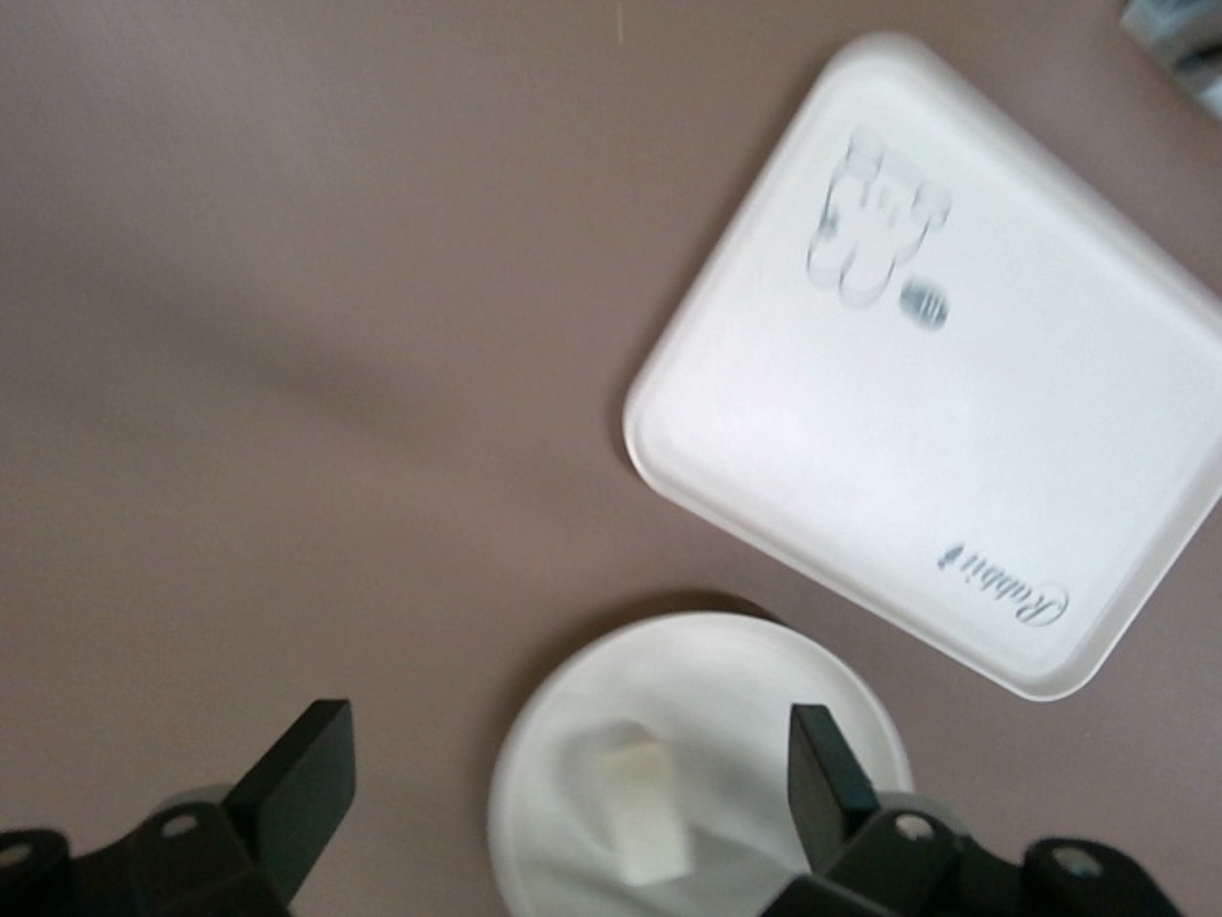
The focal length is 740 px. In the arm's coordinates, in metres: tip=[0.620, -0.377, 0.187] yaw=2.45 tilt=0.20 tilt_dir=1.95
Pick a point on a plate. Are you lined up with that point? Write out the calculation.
Plate: pixel (743, 688)
Spot straight below the gripper: (523, 527)
Offset right in the image ≈ 0.109 m
Offset up in the image ≈ -0.092 m
Image right, in the arm's axes = (cos(yaw), sin(yaw)) = (cos(2.45), sin(2.45)) = (-0.770, 0.638)
Image up, in the arm's axes = (-sin(yaw), cos(yaw)) = (-0.638, -0.770)
Move = offset right × image right + offset up × image up = 0.109 × (-0.770, 0.638) + (-0.092) × (-0.638, -0.770) = (-0.025, 0.140) m
Goal = tip + move = (0.620, -0.377) + (-0.025, 0.140) = (0.595, -0.237) m
Distance to move = √((-0.025)² + 0.140²) = 0.142 m
Lined up (within 0.02 m)? 0.142 ≥ 0.02, so no
